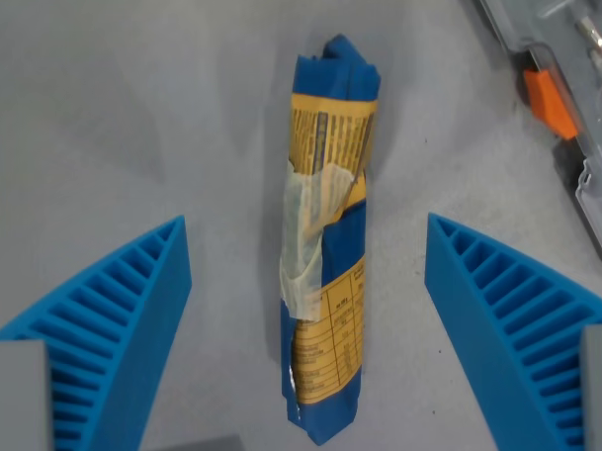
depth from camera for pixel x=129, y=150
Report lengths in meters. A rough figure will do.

The depth is 0.23m.

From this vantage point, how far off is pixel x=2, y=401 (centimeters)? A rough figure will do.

Its depth is about 9cm.

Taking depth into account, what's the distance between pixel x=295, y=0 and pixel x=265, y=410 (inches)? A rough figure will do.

Straight line: 7in.

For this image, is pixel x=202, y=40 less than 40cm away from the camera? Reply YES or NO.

YES.

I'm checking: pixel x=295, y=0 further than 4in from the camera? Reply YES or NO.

YES.

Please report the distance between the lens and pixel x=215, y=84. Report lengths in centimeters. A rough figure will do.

22cm or so.

